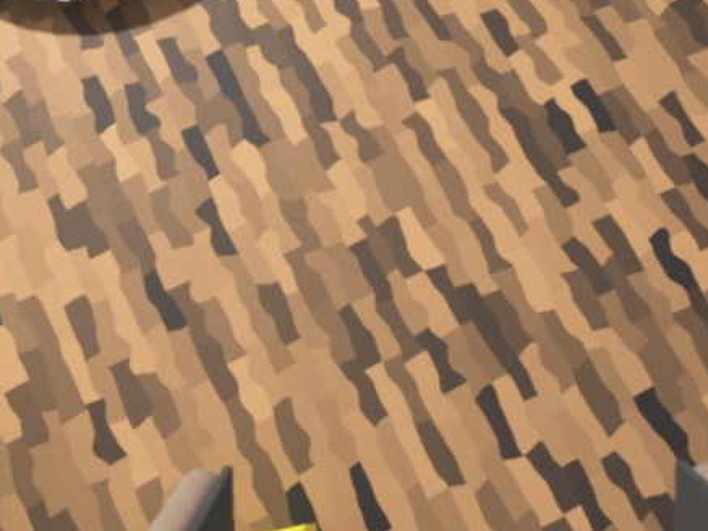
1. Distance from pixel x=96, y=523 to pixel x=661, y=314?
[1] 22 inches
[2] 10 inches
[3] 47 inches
[2] 10 inches
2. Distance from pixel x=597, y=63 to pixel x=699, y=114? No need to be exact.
2 inches.
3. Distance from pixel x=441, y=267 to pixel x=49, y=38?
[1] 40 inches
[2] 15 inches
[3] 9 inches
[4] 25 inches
[3] 9 inches
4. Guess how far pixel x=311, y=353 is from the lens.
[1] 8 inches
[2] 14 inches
[2] 14 inches
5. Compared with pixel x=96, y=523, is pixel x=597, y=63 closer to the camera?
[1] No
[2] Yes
[1] No
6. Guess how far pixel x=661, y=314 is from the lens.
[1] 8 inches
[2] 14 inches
[2] 14 inches
